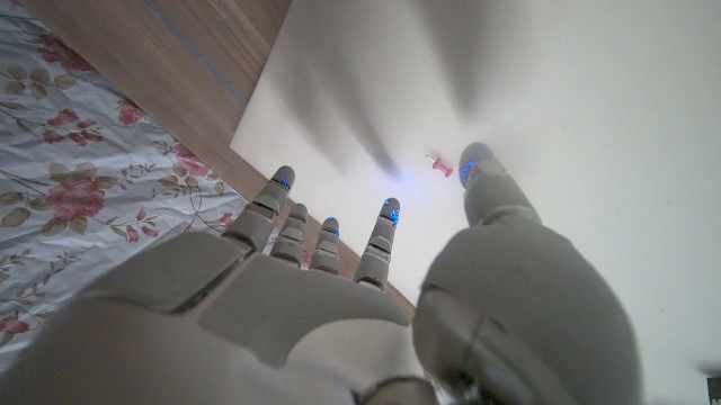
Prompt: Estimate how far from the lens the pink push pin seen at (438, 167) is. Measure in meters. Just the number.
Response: 0.182

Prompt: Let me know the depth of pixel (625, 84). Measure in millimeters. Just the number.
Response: 108

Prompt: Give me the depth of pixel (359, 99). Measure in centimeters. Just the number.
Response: 17.6

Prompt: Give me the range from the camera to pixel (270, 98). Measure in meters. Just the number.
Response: 0.216

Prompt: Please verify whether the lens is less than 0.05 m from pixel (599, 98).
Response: No

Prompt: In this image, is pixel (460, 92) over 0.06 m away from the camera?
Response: Yes

